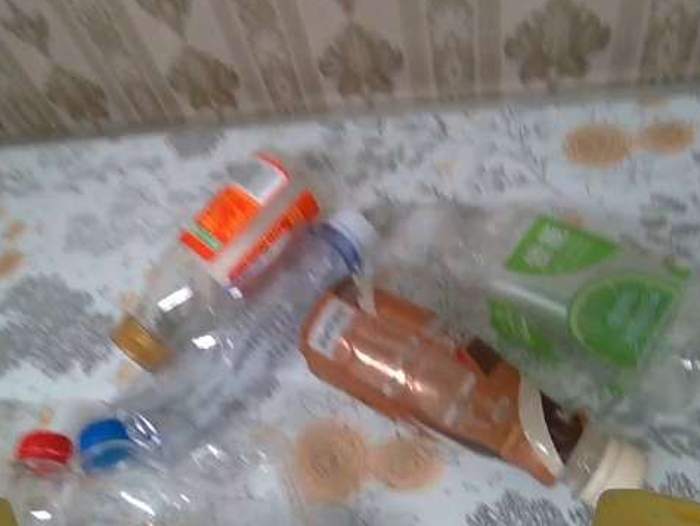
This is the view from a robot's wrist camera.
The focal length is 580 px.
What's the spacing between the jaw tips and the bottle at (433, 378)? The bottle at (433, 378) is 18.5 cm away.
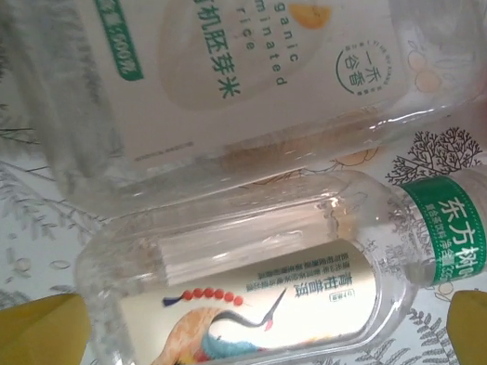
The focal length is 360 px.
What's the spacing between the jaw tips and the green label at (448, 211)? The green label at (448, 211) is 7.3 cm away.
